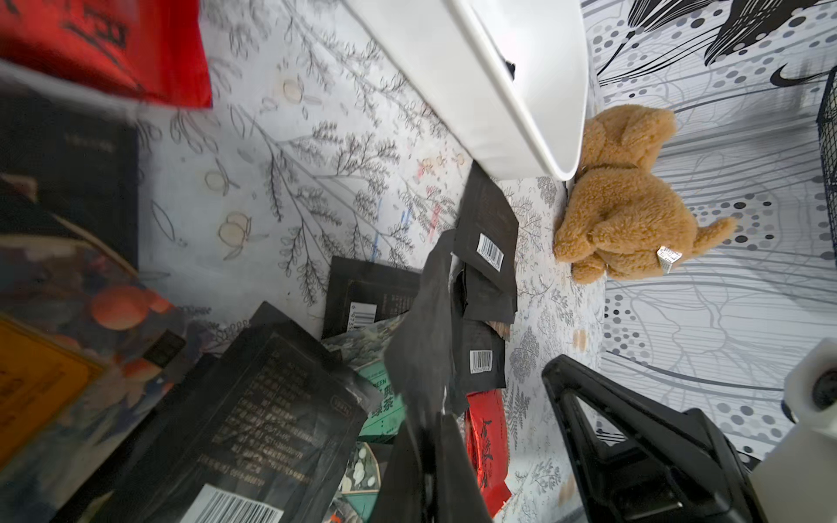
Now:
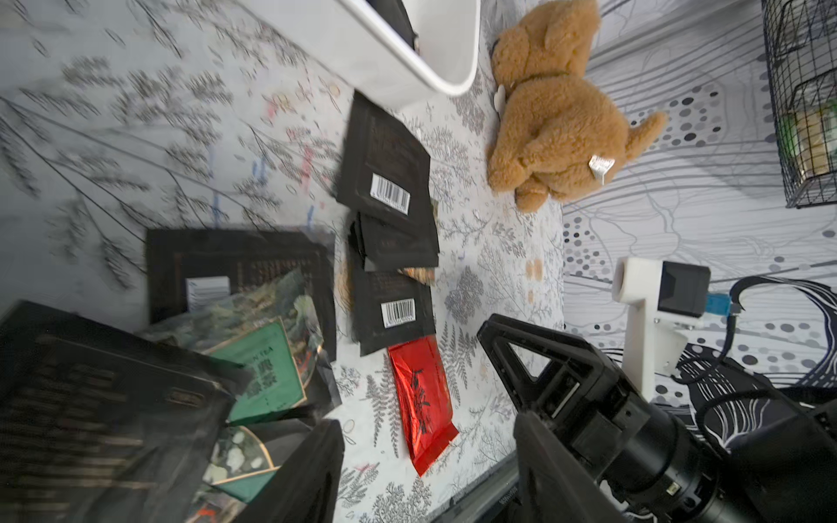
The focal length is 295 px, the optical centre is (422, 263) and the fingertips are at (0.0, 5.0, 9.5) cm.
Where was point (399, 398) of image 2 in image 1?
[470, 445]
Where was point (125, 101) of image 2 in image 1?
[340, 156]
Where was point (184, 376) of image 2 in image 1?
[342, 387]
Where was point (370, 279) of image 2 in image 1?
[465, 326]
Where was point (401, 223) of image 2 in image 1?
[494, 279]
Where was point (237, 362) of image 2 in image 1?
[373, 382]
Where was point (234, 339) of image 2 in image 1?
[375, 361]
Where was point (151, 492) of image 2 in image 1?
[309, 487]
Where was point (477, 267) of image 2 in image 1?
[537, 329]
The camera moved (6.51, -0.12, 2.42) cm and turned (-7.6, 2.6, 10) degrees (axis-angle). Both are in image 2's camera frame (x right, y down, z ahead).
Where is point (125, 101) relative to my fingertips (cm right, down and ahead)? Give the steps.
Same point in image 1: (340, 156)
Lens distortion: small
With the camera's turn undone = (340, 156) rotated by (7.6, -2.6, -10) degrees = (298, 126)
Shift in x = 298 - 125 = 173 px
Pixels from centre = 298 - 422 = -124 px
Depth = (focal length * move right - pixels from centre * move ahead) / shift = (295 * 6.51 - (-124) * 2.42) / 173 = (1920.45 - (-300.08)) / 173 = 2220.53 / 173 = 12.8 cm
Right of the camera ~ -13.0 cm
Down from the camera ~ -6.6 cm
From the fingertips = (right, down, depth) - fingertips = (-13.0, -6.6, 12.8) - (0.0, 5.0, 9.5) = (-13.0, -11.6, 3.3) cm
Between the fingers? no
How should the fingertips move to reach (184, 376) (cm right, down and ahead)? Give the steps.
Same point in image 1: (342, 387)
Lens distortion: small
With the camera's turn undone = (342, 387) rotated by (7.6, -2.6, -10) degrees = (350, 357)
Shift in x = 350 - 184 = 166 px
Pixels from centre = 350 - 422 = -72 px
Depth = (focal length * move right - pixels from centre * move ahead) / shift = (295 * 6.51 - (-72) * 2.42) / 166 = (1920.45 - (-174.24)) / 166 = 2094.69 / 166 = 12.6 cm
Right of the camera ~ -10.2 cm
Down from the camera ~ 4.5 cm
From the fingertips = (right, down, depth) - fingertips = (-10.2, 4.5, 12.6) - (0.0, 5.0, 9.5) = (-10.2, -0.5, 3.1) cm
Between the fingers? no
